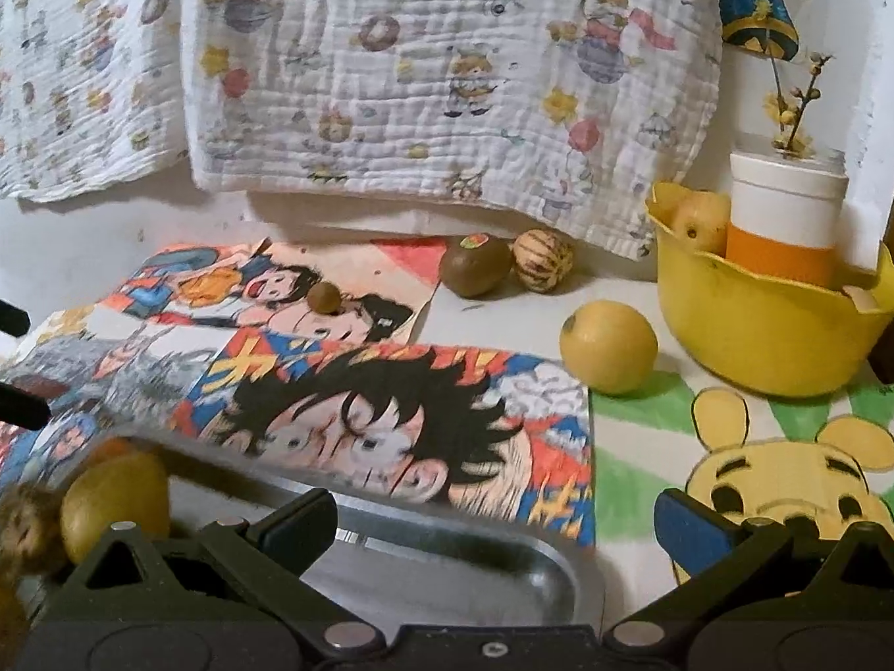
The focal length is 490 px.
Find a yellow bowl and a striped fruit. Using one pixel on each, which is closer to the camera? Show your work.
Yellow bowl: at (769, 334), depth ≈ 25.6 cm
Striped fruit: at (542, 254), depth ≈ 39.5 cm
Comparison: 25.6 < 39.5
Closer to the camera: yellow bowl
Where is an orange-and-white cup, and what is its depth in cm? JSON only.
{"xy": [784, 201], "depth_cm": 24.7}
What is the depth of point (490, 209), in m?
0.418
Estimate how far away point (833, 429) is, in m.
0.270
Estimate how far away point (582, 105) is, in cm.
33.7
